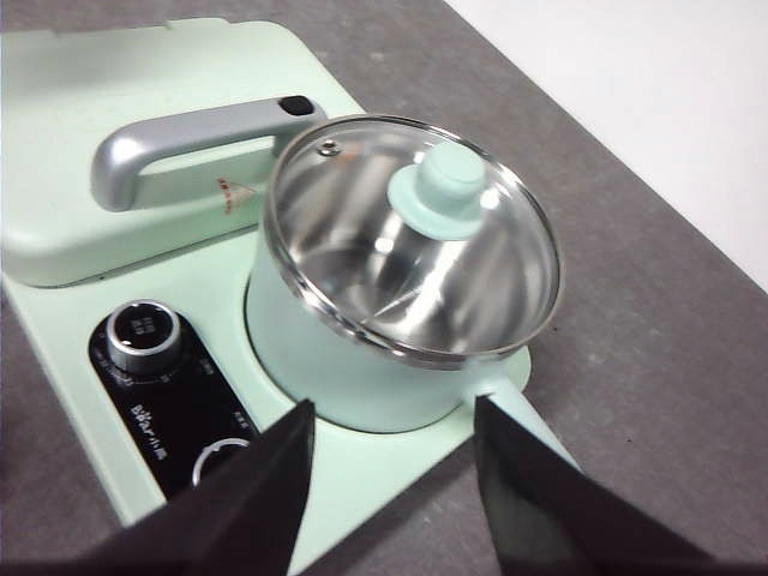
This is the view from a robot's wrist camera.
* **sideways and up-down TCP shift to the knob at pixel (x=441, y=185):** 2 centimetres to the right; 3 centimetres up
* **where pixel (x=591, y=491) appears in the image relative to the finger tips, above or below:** below
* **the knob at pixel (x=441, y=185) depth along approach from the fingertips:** 14 centimetres
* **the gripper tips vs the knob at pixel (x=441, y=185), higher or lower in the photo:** lower
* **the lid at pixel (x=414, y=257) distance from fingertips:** 17 centimetres
